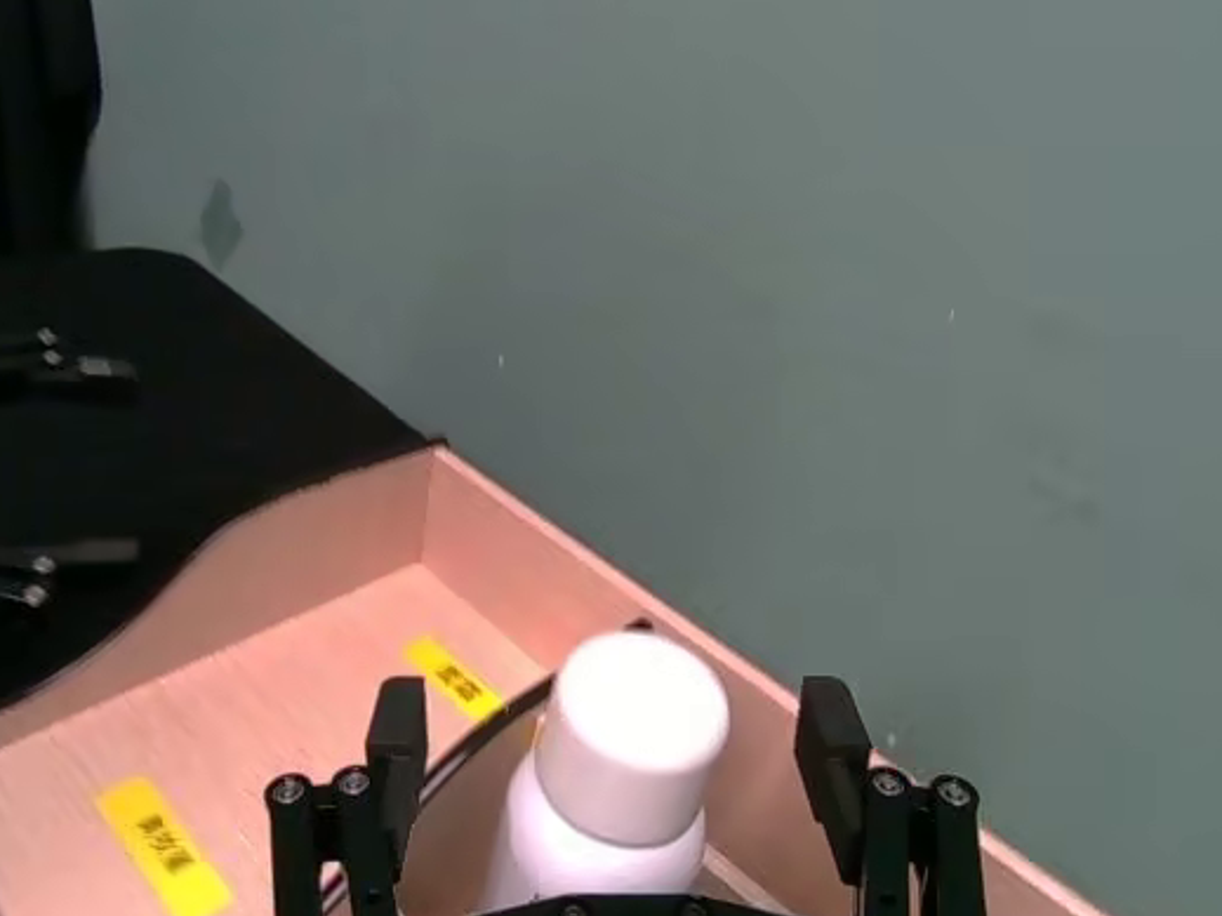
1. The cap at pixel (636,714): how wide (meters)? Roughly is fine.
0.03 meters
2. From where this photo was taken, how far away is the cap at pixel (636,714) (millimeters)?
175 millimeters
